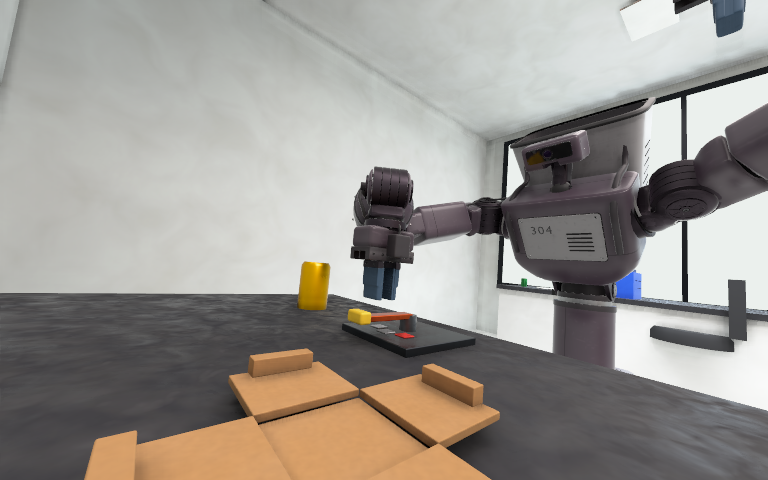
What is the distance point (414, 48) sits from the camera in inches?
114.93

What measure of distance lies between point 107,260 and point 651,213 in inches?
106.86

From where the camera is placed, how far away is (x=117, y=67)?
6.291ft

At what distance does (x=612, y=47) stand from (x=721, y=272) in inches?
91.62

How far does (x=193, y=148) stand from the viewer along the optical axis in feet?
7.162

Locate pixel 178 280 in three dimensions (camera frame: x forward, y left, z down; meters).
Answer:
(2.113, 1.517, 0.299)

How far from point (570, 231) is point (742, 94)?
12.192 ft

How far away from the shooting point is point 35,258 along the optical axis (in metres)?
1.681

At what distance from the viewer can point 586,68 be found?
2987 millimetres

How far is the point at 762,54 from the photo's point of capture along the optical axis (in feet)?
8.620

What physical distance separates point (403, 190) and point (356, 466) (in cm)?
36.7

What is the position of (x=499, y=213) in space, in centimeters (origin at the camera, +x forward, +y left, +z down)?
(93.4, -37.7, -8.6)

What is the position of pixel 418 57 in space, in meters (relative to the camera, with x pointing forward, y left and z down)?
(3.039, -0.366, -1.938)

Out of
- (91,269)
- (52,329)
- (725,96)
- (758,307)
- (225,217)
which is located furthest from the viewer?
(725,96)

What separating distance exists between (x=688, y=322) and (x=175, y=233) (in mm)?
3716

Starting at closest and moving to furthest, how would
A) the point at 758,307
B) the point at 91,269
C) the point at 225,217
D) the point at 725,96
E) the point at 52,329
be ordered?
1. the point at 52,329
2. the point at 91,269
3. the point at 225,217
4. the point at 758,307
5. the point at 725,96

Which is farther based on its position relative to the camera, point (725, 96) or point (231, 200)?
point (725, 96)

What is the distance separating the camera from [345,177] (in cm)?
304.1

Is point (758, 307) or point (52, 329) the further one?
point (758, 307)

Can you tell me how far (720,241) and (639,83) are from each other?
1824 millimetres

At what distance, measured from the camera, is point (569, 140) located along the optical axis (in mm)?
704

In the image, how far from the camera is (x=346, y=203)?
9.990 ft

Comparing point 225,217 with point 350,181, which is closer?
point 225,217
